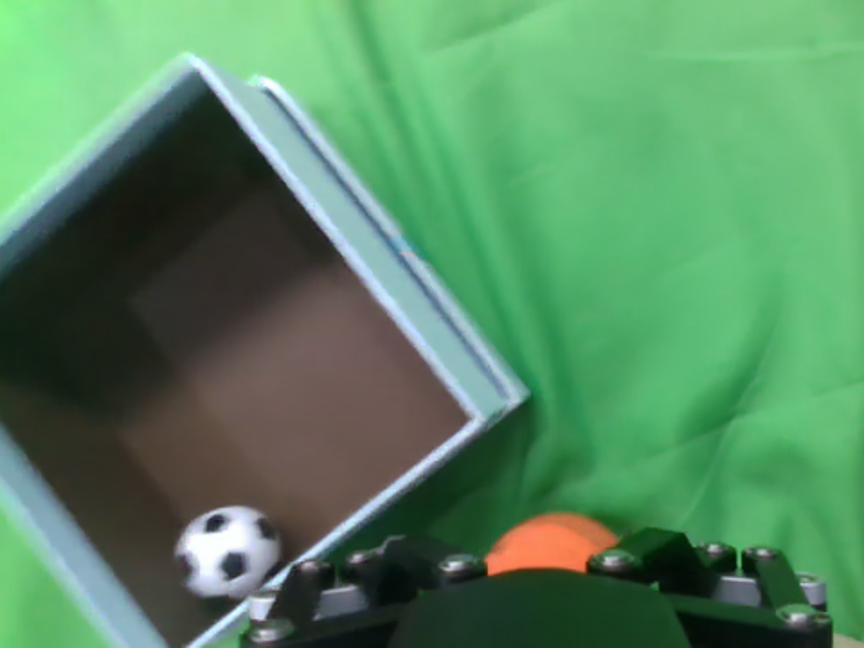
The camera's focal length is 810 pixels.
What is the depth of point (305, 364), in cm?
32.9
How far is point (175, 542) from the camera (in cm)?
32.5
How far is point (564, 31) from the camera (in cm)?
32.1
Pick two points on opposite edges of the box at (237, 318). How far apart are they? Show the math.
Physical size ≈ 15.9 cm
Opposite edges: (5, 503), (379, 207)
Size in the image = sqrt((379 - 5)^2 + (503 - 207)^2) = 477 px
